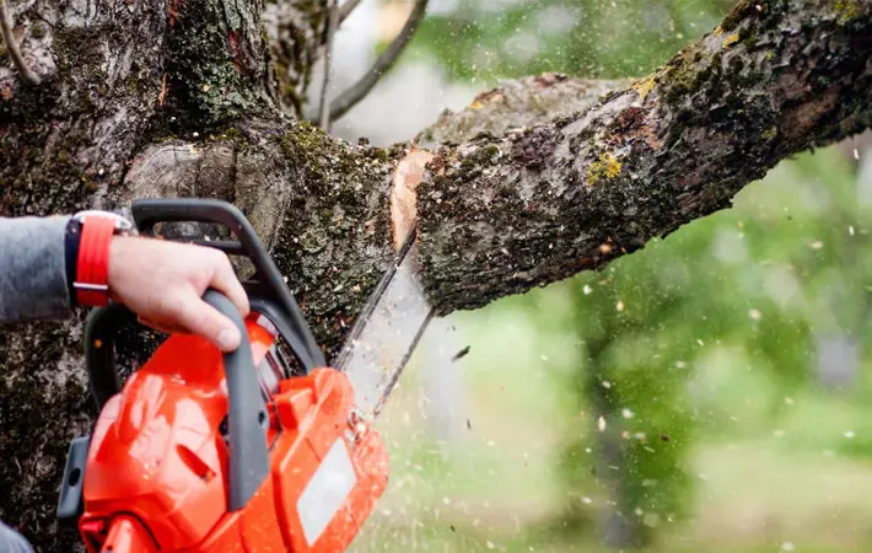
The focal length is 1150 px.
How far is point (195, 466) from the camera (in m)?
0.78
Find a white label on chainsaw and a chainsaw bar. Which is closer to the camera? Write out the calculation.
White label on chainsaw: at (326, 490), depth ≈ 85.1 cm
Chainsaw bar: at (387, 331), depth ≈ 106.1 cm
Compare the depths: 85.1 < 106.1
Closer to the camera: white label on chainsaw
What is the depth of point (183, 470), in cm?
77.4
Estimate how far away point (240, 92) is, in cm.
108.7
